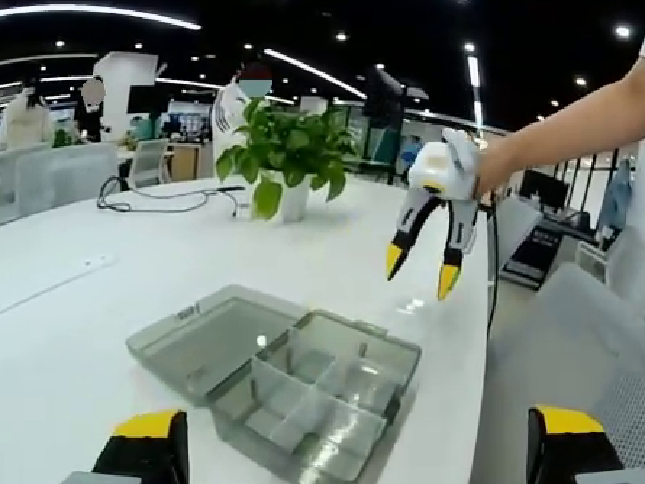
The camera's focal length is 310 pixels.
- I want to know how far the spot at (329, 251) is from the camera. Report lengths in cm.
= 60.5
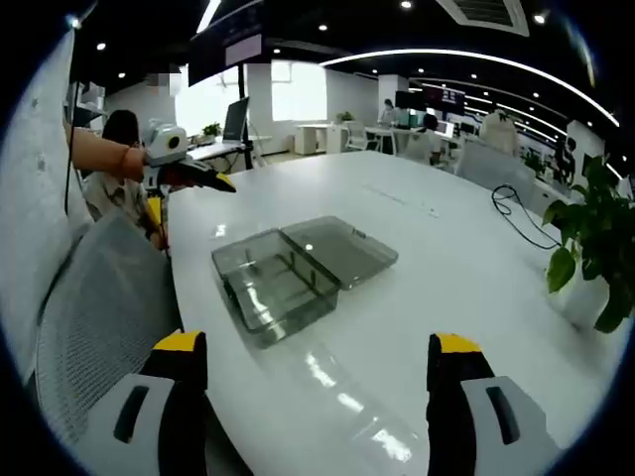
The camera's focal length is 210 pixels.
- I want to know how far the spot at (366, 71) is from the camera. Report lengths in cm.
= 460.8
